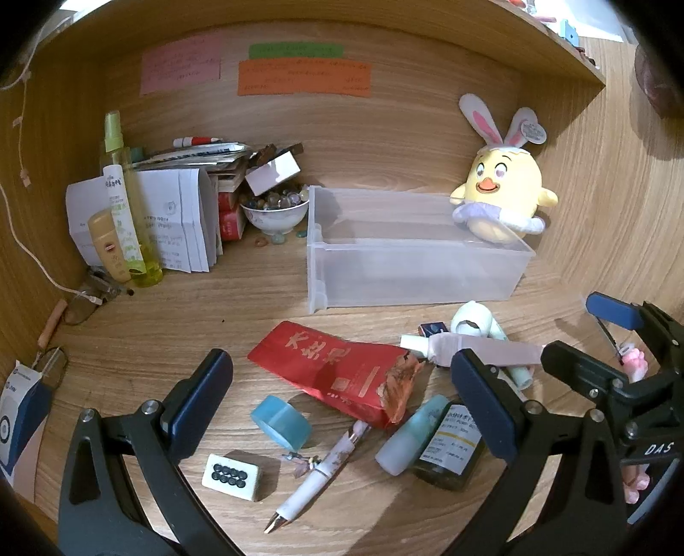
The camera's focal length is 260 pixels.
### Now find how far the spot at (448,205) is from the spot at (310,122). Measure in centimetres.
Estimated: 25.2 centimetres.

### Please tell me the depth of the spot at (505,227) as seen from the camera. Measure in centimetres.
Close to 29.6 centimetres.

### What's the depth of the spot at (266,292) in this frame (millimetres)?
It's 281 millimetres away.

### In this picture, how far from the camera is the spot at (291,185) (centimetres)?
I'd say 37.3 centimetres.

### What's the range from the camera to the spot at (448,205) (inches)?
Roughly 14.6 inches from the viewpoint.

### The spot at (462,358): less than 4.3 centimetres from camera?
No.

